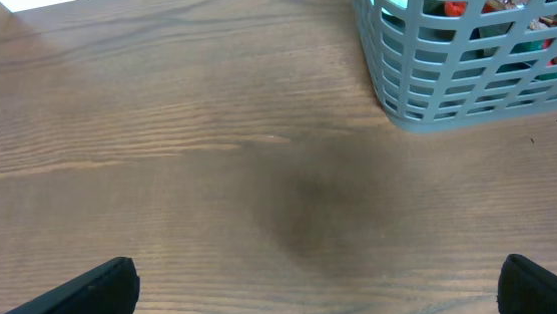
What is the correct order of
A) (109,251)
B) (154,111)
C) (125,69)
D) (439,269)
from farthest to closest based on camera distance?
(125,69), (154,111), (109,251), (439,269)

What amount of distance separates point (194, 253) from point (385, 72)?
0.26 m

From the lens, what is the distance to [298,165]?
1.214ft

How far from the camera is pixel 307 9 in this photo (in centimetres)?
47.7

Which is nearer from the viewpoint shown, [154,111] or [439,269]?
[439,269]

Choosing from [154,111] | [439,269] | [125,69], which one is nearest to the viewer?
[439,269]

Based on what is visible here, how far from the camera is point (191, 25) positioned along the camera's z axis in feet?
1.68

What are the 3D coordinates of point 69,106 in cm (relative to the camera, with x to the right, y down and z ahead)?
(-30.4, -7.3, 48.5)

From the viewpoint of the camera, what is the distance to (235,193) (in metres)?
0.37

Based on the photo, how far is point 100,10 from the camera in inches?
22.68

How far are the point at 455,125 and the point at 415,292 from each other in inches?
7.07

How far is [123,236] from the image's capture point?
0.38 m

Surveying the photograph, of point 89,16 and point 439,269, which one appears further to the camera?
point 89,16

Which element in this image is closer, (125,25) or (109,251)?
(109,251)

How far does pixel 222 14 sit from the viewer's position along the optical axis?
50.9cm

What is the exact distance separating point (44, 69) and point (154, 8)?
0.20 meters

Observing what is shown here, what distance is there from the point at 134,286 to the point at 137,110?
0.40 m

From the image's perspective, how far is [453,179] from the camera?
328mm

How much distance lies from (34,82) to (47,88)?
33 millimetres

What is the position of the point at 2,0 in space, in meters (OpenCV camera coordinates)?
(-0.493, -0.279, 0.603)

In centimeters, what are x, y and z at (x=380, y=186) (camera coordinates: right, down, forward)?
(10.8, 3.1, 34.0)

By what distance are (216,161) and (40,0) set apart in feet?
1.66

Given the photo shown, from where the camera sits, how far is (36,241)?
0.40m
